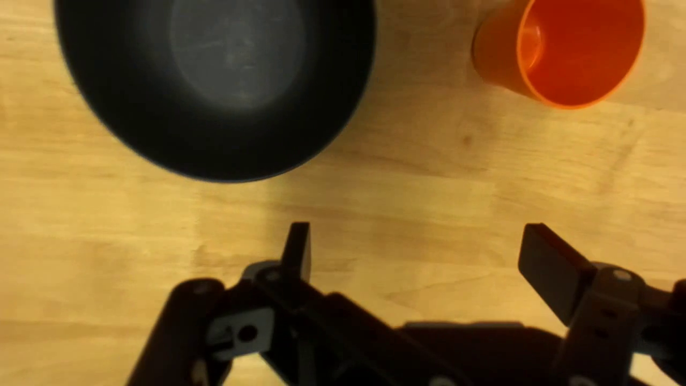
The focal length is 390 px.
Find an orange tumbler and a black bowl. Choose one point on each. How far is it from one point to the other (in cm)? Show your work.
Orange tumbler: at (568, 54), depth ≈ 27.6 cm
Black bowl: at (224, 86), depth ≈ 28.2 cm
Difference across the image ≈ 24.4 cm
Depth difference = 28.2 - 27.6 = 0.6 cm
Distance = sqrt(difference across the image^2 + depth difference^2) = sqrt(24.4^2 + 0.6^2) = 24.4 cm
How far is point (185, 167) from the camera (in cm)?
23.5
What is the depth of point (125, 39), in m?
0.25
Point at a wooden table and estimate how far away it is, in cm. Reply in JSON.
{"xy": [80, 240], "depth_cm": 30.8}
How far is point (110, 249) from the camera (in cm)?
31.2
